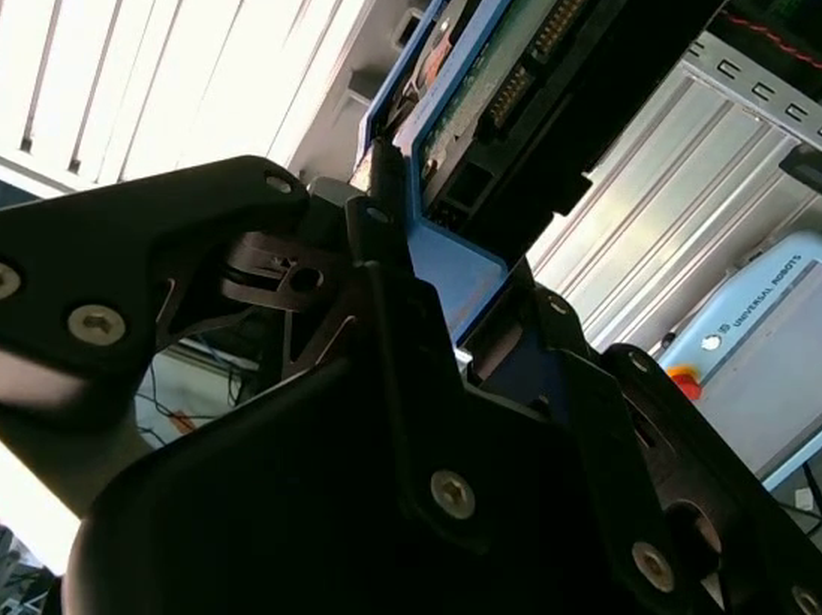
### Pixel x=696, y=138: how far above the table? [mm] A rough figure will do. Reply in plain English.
Pixel x=696, y=138 is 0 millimetres above the table.

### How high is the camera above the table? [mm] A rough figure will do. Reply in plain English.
The camera is 453 millimetres above the table.

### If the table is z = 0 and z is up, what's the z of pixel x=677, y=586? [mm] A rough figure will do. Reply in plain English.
Measured up from the table, pixel x=677, y=586 is at 413 millimetres.

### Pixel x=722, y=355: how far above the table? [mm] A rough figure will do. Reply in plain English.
Relative to the table, the height of pixel x=722, y=355 is 38 millimetres.

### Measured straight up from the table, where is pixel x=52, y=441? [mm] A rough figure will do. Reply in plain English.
Pixel x=52, y=441 is 408 millimetres above the table.

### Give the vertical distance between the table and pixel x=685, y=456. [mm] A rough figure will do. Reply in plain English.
Relative to the table, the height of pixel x=685, y=456 is 382 millimetres.

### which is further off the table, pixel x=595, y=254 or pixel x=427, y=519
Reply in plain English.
Of pixel x=595, y=254 and pixel x=427, y=519, pixel x=427, y=519 is higher.

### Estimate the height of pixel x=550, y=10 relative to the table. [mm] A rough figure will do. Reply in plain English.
Relative to the table, the height of pixel x=550, y=10 is 326 millimetres.

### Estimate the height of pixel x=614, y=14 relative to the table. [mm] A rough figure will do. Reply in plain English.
Measured up from the table, pixel x=614, y=14 is at 331 millimetres.

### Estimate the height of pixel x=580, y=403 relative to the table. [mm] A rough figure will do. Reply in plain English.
Pixel x=580, y=403 is 385 millimetres above the table.

